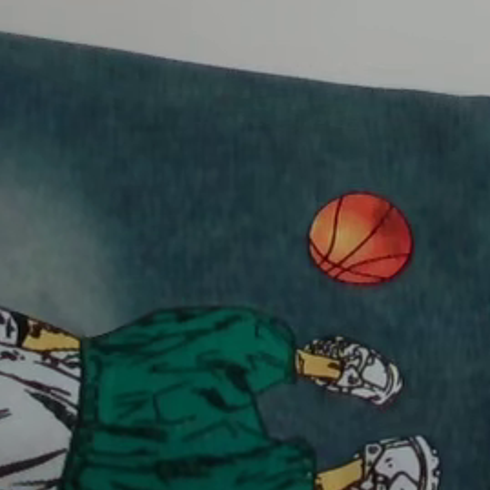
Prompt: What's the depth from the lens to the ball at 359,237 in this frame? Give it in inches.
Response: It's 11.3 in away.

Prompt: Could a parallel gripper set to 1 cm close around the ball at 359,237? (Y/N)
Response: N

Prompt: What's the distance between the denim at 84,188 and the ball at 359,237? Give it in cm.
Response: About 7.3 cm, straight-line.

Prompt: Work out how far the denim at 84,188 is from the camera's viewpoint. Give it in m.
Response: It's about 0.289 m away.

